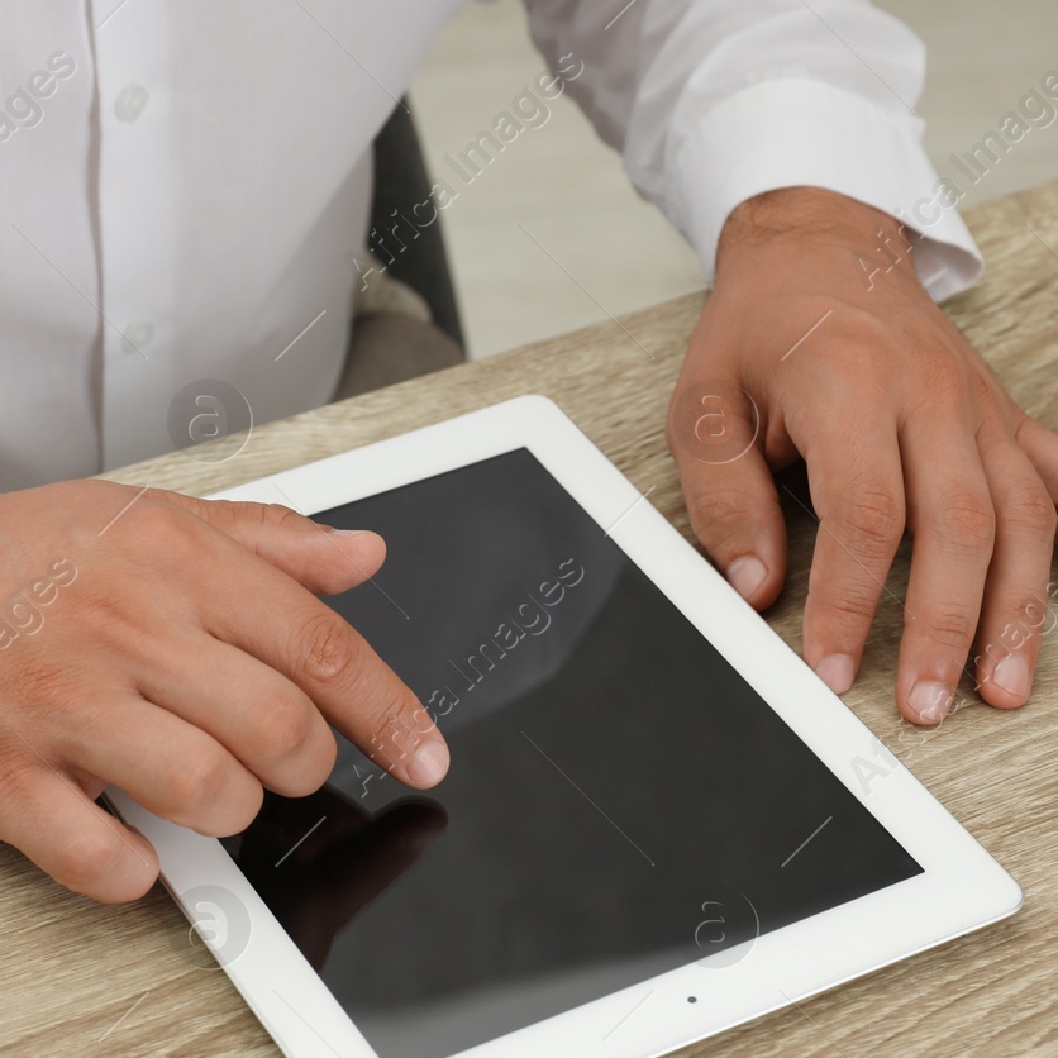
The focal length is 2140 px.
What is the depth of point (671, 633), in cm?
60.6
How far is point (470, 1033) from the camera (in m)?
0.515
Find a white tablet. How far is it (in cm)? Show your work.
Pixel: (561, 804)
Opposite edges: (203, 938), (840, 701)
Apparent size = sqrt((840 - 203)**2 + (938 - 701)**2) = 680 px
Actual size ~ 17.7 cm
Distance = focal length * actual size / apparent size = 2140 * 17.7 / 680 = 55.7 cm
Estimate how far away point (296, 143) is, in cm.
78.0
